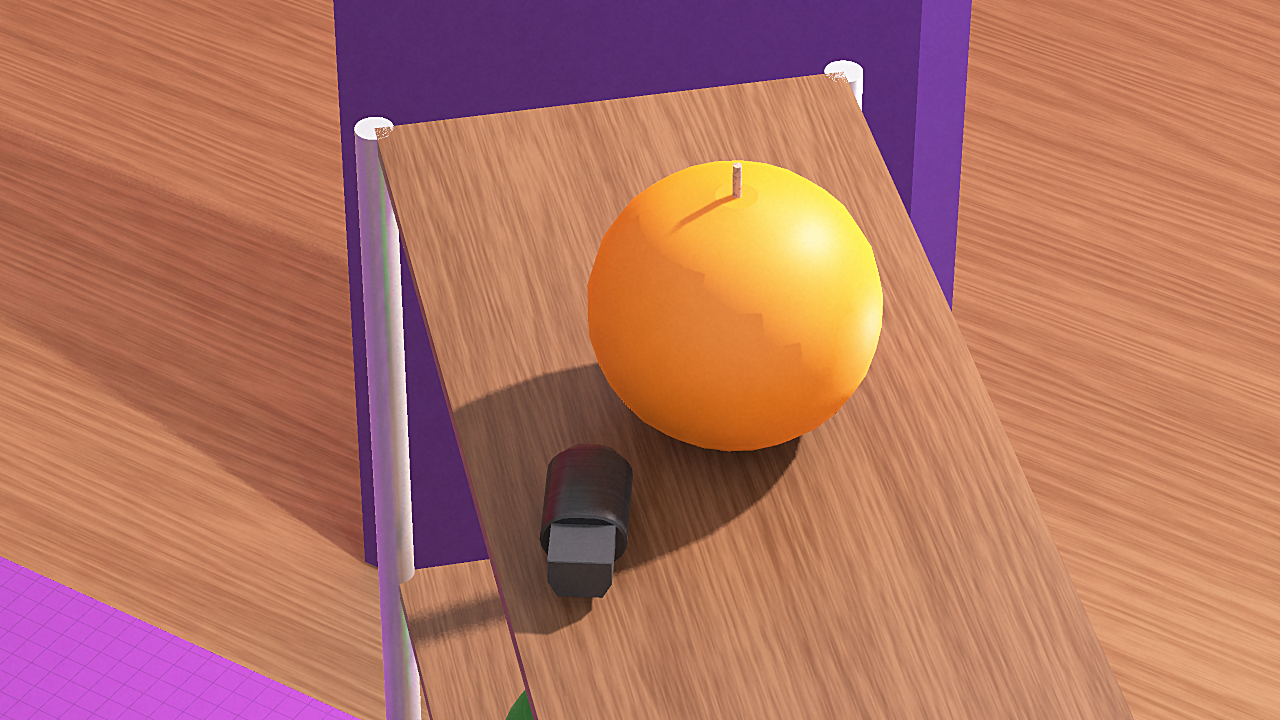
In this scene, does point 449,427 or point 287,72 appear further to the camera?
point 287,72

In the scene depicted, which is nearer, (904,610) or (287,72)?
(904,610)

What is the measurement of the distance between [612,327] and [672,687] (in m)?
0.105

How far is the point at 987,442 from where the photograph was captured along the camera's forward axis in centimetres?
109.7

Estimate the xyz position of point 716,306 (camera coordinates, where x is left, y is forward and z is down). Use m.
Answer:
(-0.020, 1.044, -0.014)

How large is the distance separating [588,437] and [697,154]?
0.459 feet

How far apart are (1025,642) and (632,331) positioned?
134 mm

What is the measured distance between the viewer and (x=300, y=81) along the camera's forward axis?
3868 millimetres

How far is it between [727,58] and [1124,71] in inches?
47.14

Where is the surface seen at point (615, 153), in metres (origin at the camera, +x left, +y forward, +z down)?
(0.008, 1.205, -0.064)

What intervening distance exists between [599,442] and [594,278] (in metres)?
0.051

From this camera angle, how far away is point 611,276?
106.4cm

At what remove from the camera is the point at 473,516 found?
3194mm

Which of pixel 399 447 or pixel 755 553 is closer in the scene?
pixel 755 553

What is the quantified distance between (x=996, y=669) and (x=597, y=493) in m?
0.117

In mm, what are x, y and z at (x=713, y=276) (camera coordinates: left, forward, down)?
(-20, 1045, -22)

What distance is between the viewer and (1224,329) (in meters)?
3.561

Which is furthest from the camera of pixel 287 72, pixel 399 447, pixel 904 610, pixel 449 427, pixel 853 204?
pixel 287 72

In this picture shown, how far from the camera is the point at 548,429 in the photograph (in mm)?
1101

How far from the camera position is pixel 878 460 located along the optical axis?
1.091 m

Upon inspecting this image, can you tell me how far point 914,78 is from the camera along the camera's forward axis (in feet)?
8.791

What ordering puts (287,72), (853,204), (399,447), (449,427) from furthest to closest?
1. (287,72)
2. (449,427)
3. (399,447)
4. (853,204)

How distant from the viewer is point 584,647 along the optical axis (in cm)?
103.1
